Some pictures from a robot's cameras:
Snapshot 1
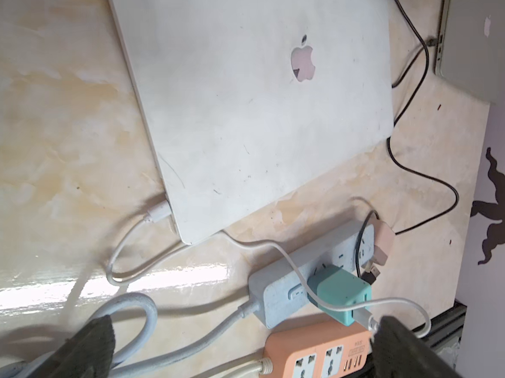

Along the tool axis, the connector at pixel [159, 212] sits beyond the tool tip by 110 millimeters.
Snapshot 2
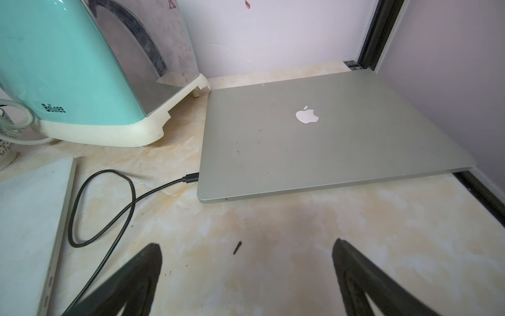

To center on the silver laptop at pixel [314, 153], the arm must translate right.
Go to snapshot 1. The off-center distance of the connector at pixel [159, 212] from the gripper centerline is 56 millimeters left.
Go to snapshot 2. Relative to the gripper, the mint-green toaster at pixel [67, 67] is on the left.
